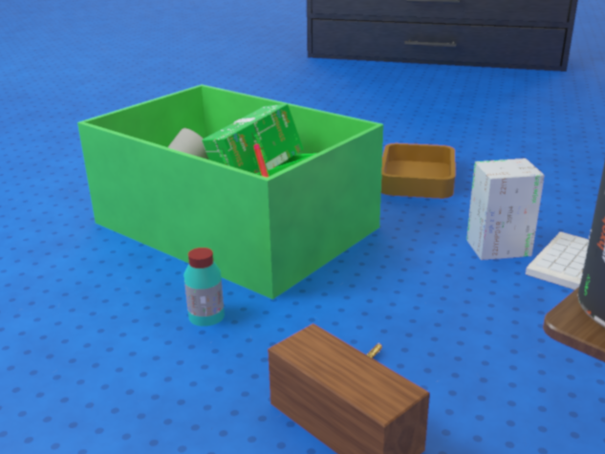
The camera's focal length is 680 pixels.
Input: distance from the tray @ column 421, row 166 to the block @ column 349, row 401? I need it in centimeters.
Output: 75.9 centimetres
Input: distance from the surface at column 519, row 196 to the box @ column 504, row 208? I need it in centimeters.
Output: 2.6 centimetres
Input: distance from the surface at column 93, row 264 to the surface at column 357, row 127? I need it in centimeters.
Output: 43.9 centimetres
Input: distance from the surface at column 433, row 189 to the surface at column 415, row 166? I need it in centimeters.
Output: 13.8 centimetres
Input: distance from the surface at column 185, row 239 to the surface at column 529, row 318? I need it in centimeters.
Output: 47.6 centimetres
